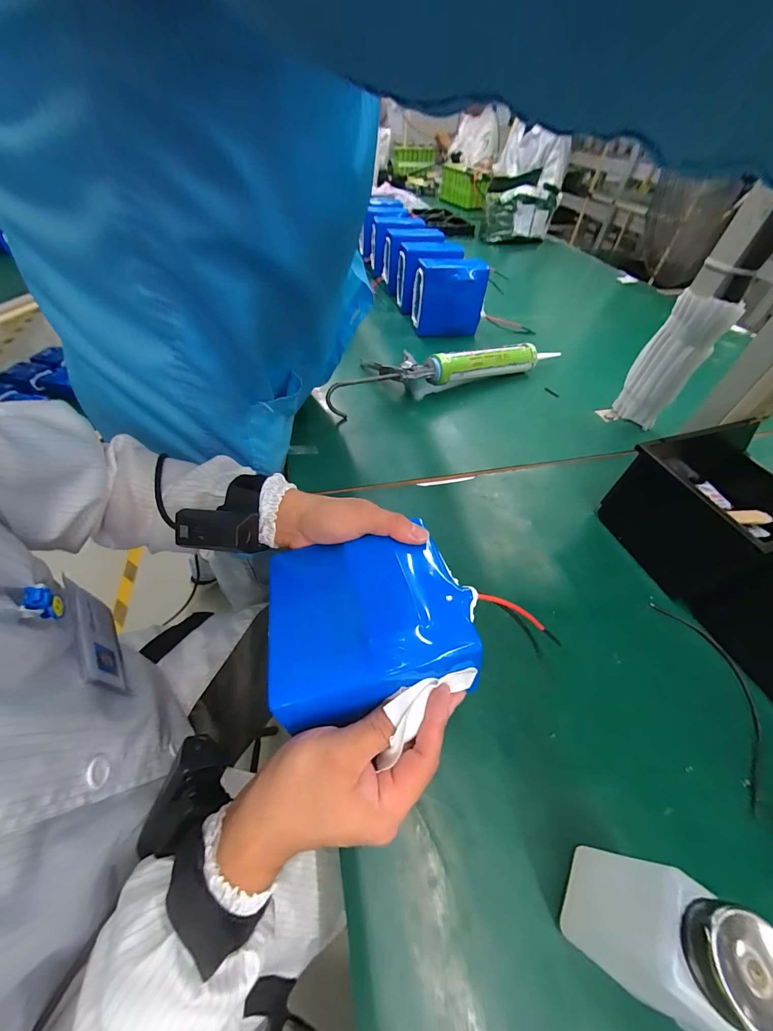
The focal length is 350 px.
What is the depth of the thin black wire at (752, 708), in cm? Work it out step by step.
Opposite edges: (652, 600), (756, 815)
True size ~ 23.0 cm
Size in pixels = sqrt((756 - 652)**2 + (815 - 600)**2) = 239 px
Distance = focal length * true size / size in pixels = 350 * 23.0 / 239 = 33.7 cm
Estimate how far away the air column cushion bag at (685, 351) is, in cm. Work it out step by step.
Opposite edges: (717, 298), (619, 419)
True size ~ 24.6 cm
Size in pixels = sqrt((717 - 619)**2 + (419 - 298)**2) = 156 px
Distance = focal length * true size / size in pixels = 350 * 24.6 / 156 = 55.2 cm
